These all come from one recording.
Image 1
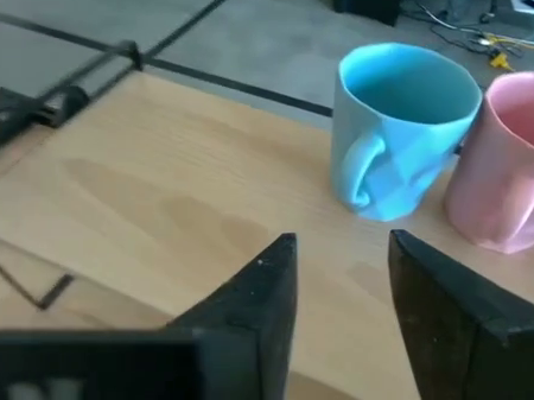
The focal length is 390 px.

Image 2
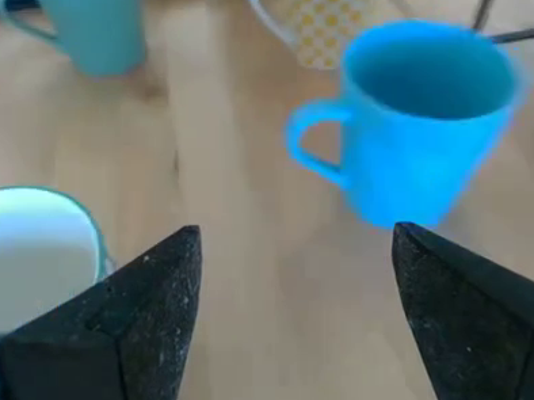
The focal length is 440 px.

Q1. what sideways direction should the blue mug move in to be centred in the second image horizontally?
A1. Left

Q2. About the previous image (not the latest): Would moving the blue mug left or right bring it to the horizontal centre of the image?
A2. Left

